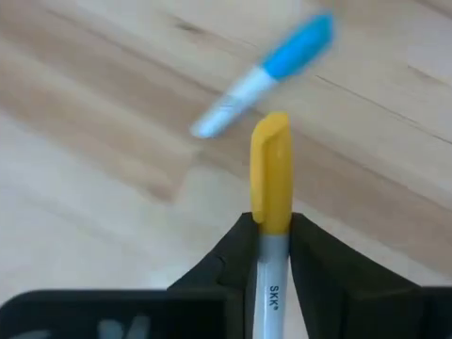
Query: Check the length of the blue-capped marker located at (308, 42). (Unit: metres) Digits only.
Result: 0.09
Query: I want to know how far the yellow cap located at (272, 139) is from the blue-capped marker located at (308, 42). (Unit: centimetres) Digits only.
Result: 8
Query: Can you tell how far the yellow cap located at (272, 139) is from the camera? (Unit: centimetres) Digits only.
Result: 9
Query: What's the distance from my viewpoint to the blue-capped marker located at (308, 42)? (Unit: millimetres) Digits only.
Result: 143
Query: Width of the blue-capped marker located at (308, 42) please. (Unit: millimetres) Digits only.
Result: 14
